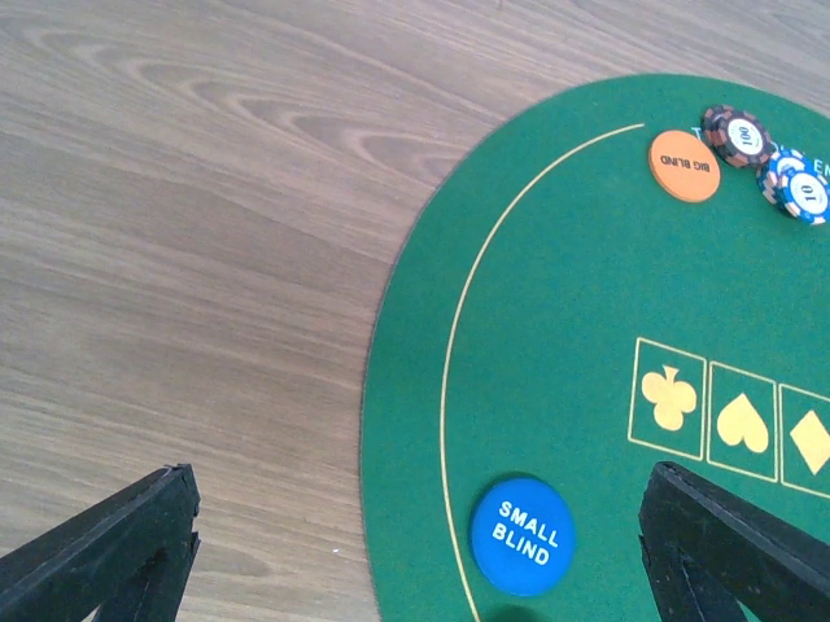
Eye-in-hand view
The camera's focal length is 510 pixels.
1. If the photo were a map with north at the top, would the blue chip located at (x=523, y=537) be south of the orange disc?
yes
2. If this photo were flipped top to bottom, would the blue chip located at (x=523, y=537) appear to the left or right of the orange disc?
left
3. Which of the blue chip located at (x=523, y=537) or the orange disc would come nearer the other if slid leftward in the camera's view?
the orange disc
